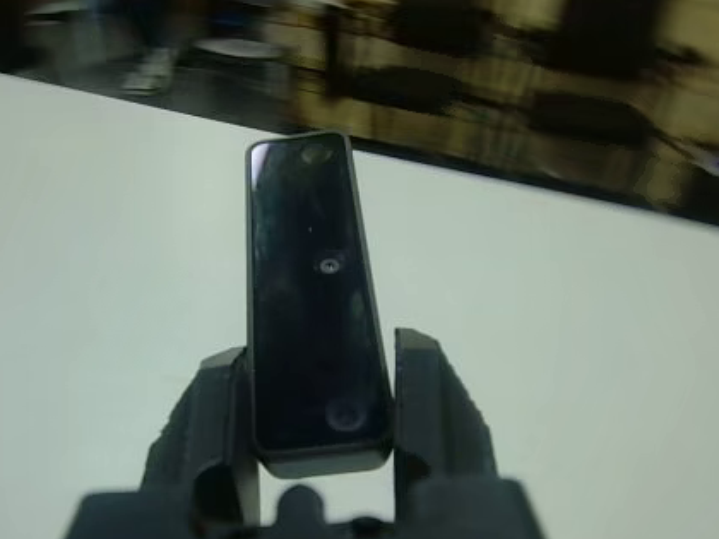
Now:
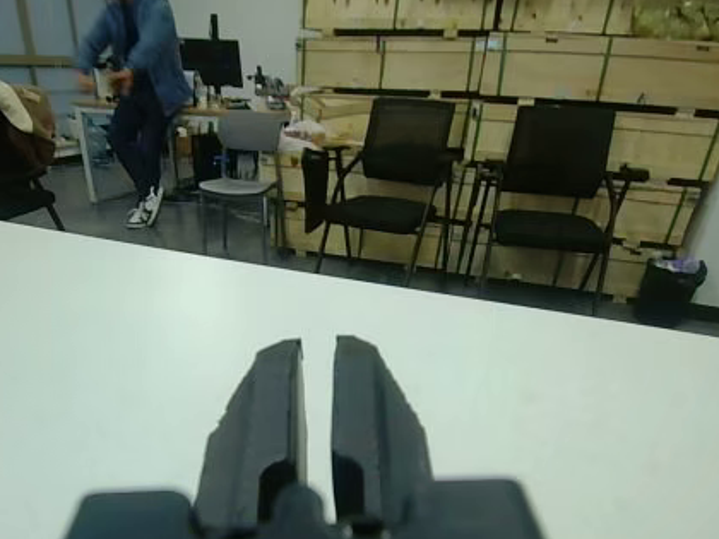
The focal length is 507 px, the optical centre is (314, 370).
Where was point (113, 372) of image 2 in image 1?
[40, 226]
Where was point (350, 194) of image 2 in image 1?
[376, 63]
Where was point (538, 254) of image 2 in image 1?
[580, 148]
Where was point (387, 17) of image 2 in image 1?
out of view
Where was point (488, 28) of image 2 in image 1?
out of view
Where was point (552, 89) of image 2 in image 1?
out of view
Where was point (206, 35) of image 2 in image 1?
out of view
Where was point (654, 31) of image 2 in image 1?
out of view
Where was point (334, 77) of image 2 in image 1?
out of view
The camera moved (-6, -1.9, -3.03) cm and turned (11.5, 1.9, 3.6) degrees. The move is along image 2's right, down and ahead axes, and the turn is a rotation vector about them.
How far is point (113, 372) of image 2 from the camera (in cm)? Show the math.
In image 1: (40, 226)
Lens distortion: small
Without the rotation = (40, 226) rotated by (-11.5, -1.9, -3.6) degrees = (22, 347)
Parallax in x = 22 − 113 = -91 px
Pixels from centre = 22 − 314 = -292 px
Depth = (focal length × move right − pixels from centre × move ahead) ÷ parallax = (507 × (-6) − (-292) × (-3.03)) ÷ (-91) = (-3042 − 884.76) ÷ (-91) = -3926.76 ÷ (-91) = 43.2 cm
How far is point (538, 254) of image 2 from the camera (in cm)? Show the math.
In image 1: (580, 148)
Lens distortion: small
Without the rotation = (580, 148) rotated by (-11.5, -1.9, -3.6) degrees = (532, 249)
Parallax in x = 532 − 538 = -6 px, too small to triangulate
Depth ≈ 252.8 cm
